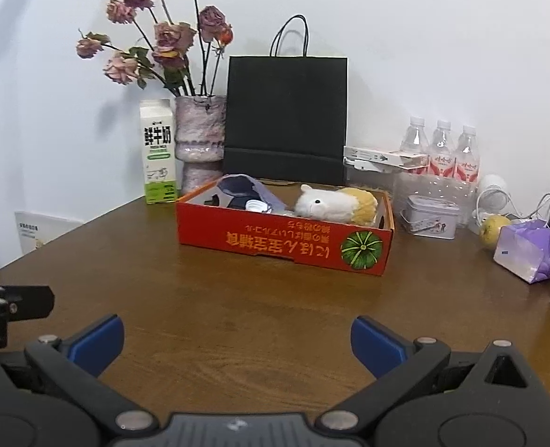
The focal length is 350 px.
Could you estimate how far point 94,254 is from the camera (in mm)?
500

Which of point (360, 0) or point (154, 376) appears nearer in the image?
point (154, 376)

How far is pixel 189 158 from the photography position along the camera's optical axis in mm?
741

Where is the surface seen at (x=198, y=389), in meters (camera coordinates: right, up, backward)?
(-0.063, -0.141, -0.267)

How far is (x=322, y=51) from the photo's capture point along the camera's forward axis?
2.364ft

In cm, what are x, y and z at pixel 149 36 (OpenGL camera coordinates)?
(-32.3, 50.6, -79.8)

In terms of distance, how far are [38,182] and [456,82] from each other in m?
1.343

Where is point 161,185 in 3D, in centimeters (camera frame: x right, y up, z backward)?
(-25.4, 8.6, -75.4)

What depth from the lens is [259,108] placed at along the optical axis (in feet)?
2.267

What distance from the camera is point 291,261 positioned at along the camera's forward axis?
51.7 centimetres

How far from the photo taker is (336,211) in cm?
48.2

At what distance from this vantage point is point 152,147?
2.359 ft

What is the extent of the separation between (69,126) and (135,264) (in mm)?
756

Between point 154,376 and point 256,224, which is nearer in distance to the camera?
point 154,376

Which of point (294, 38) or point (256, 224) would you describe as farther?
point (294, 38)

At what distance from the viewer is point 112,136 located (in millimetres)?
923

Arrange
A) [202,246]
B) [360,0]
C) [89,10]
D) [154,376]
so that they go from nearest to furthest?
[154,376] → [202,246] → [360,0] → [89,10]

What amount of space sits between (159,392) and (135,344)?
0.072 metres

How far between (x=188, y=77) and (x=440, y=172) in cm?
56.7

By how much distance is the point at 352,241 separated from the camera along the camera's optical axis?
1.561ft

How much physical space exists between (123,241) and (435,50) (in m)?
0.755

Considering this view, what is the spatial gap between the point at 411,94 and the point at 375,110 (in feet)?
0.307

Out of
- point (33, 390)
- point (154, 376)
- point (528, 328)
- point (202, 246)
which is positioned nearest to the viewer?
point (33, 390)
